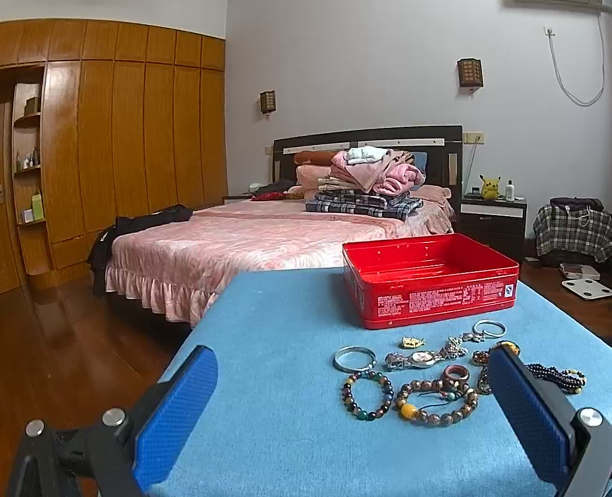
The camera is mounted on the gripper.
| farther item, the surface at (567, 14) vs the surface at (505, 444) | The surface at (567, 14) |
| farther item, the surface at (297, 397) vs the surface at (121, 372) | The surface at (121, 372) |
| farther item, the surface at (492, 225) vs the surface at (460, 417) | The surface at (492, 225) |
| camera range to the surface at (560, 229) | 1.79 metres |
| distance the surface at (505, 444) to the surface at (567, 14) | 3.07 metres |
